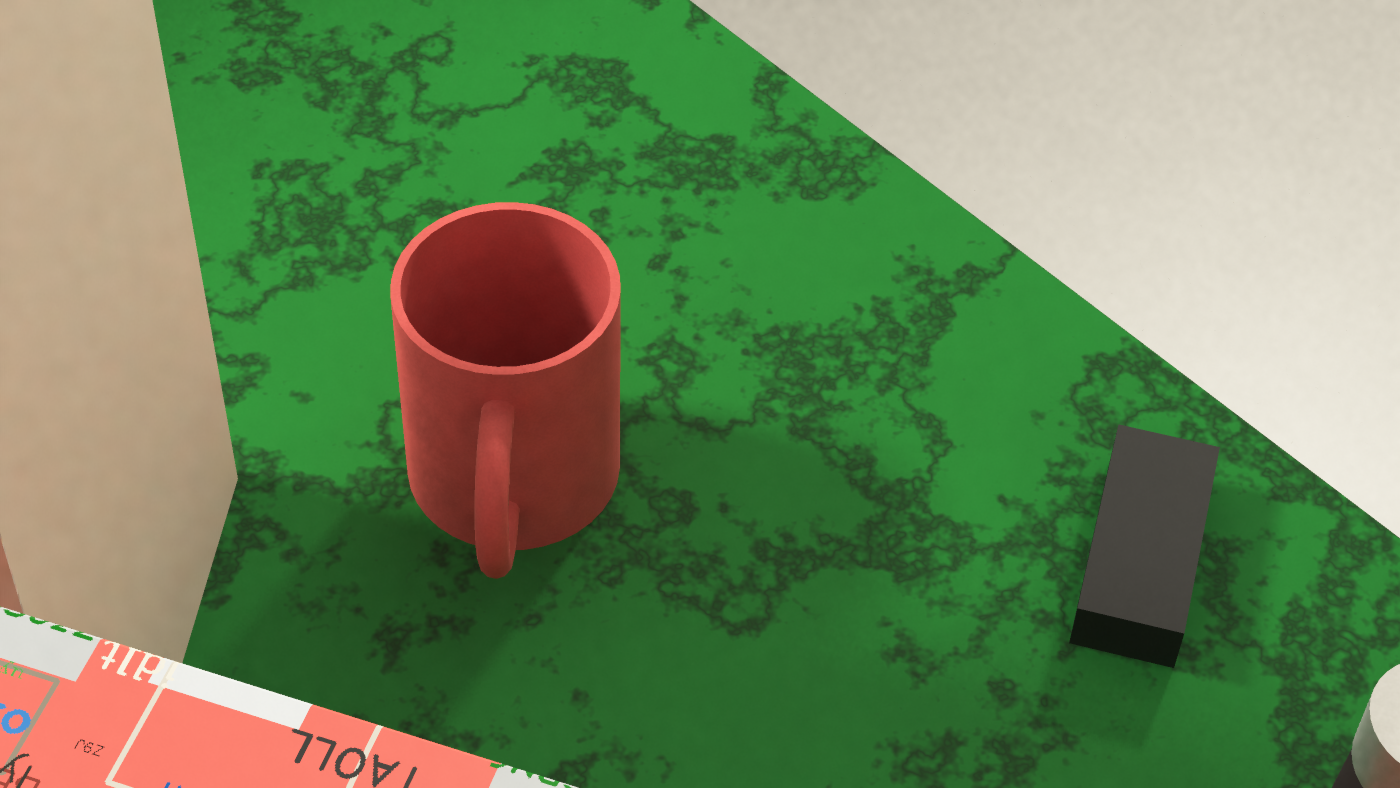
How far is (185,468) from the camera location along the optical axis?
79.0cm

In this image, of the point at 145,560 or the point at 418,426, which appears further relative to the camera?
the point at 418,426

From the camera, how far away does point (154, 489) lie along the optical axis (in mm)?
758

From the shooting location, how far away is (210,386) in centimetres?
80.9

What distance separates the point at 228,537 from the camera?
2.769ft

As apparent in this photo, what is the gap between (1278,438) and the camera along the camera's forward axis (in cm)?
206.2

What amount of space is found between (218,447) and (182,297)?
0.078 meters

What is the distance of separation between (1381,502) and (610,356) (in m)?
1.343

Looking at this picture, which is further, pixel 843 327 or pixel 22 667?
pixel 843 327

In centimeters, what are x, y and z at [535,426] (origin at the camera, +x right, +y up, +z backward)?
(-4.9, -1.0, -79.7)

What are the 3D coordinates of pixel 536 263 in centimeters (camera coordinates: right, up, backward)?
(-5.1, 4.1, -83.5)

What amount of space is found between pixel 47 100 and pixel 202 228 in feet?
1.006

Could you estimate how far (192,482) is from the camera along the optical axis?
80.0cm

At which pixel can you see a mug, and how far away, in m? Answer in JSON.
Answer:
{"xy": [512, 415], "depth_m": 0.784}

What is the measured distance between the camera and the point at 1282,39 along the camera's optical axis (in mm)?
2348

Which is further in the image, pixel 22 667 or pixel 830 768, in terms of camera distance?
pixel 830 768

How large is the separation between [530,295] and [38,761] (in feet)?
1.369

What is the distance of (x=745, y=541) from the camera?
2.783 feet
